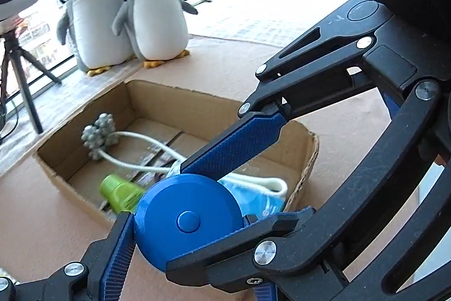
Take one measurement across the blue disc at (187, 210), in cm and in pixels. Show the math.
Actual size ~ 4.3 cm
Edge pixels: (135, 241), (226, 189)
Size in the image = sqrt((226 - 135)**2 + (241 - 189)**2) = 105 px
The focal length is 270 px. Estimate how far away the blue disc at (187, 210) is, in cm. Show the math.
Distance = focal length * actual size / size in the image = 270 * 4.3 / 105 = 11.1 cm
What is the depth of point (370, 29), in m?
0.073
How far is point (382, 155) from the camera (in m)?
0.049
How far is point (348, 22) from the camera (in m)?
0.088
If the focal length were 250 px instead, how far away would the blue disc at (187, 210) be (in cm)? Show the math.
Distance = focal length * actual size / size in the image = 250 * 4.3 / 105 = 10.2 cm
